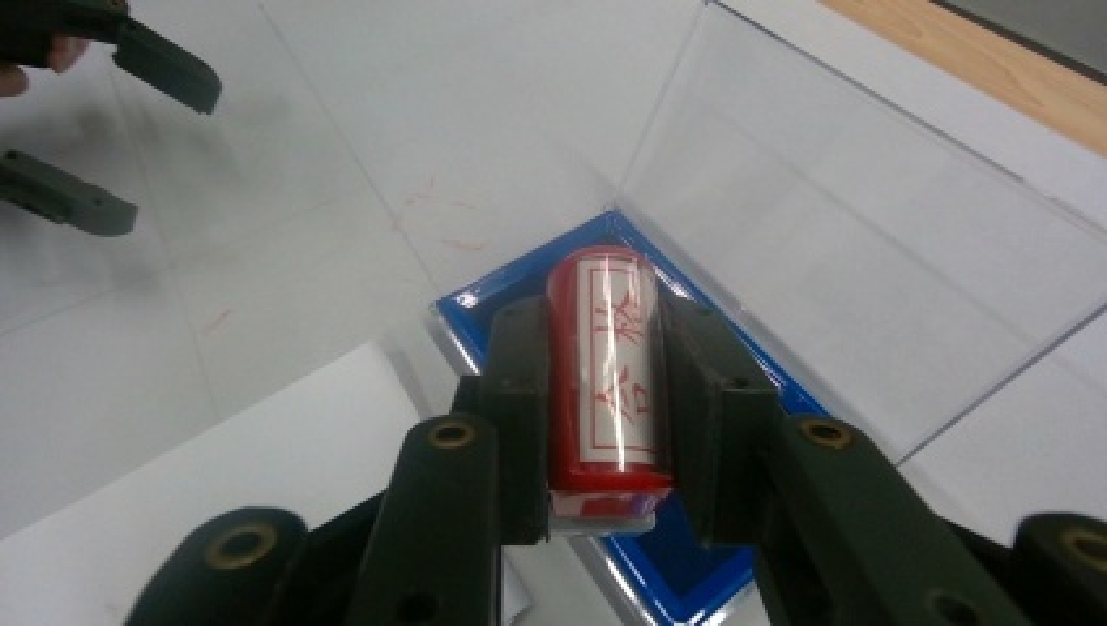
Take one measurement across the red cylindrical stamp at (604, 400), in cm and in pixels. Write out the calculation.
Actual size ≈ 4.5 cm
Edge pixels: (597, 249), (611, 514)
Size in the image = √((611 − 597)² + (514 − 249)²) = 265 px
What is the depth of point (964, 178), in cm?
26.1
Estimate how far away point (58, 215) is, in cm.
19.8
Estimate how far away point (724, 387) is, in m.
0.073
